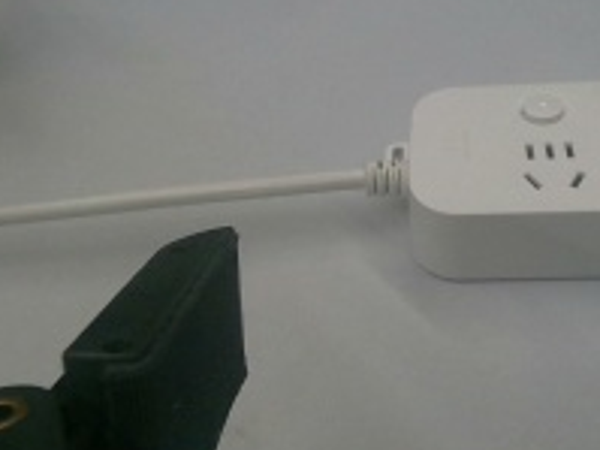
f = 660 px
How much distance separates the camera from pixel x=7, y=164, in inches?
Around 11.9 inches.

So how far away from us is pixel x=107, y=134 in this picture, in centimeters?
Around 30.8 centimeters.

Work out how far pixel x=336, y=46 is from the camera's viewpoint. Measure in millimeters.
Around 330 millimeters.

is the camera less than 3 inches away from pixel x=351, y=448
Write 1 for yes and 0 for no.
0

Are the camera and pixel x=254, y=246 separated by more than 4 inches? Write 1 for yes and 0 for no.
1

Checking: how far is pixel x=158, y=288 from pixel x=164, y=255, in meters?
Around 0.009 meters.

